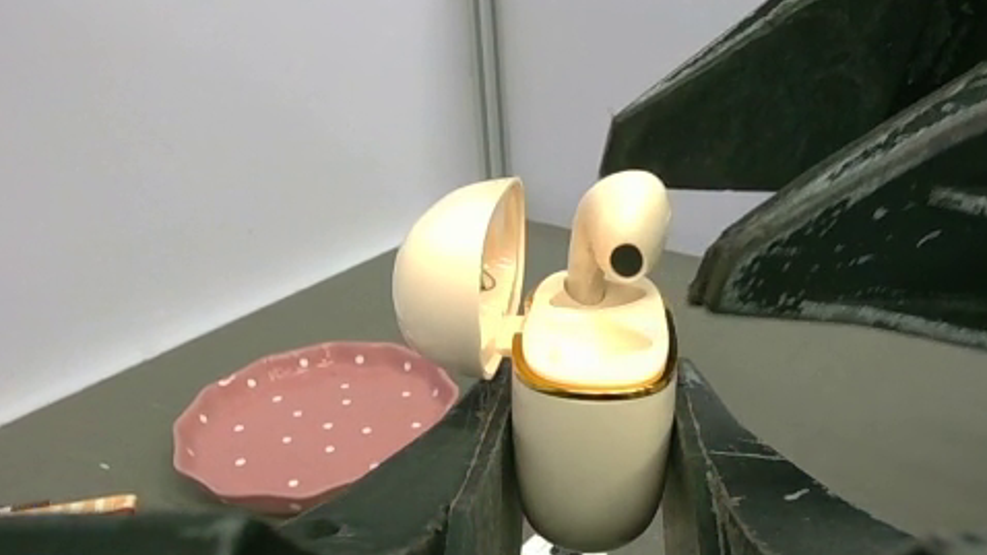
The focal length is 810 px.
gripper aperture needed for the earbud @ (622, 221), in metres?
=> Close to 0.014 metres.
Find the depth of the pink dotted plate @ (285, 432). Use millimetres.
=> Roughly 574 millimetres from the viewpoint.
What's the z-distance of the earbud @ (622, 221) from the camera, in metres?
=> It's about 0.120 metres away.
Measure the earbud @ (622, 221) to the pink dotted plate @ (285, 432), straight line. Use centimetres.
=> The distance is about 51.9 centimetres.
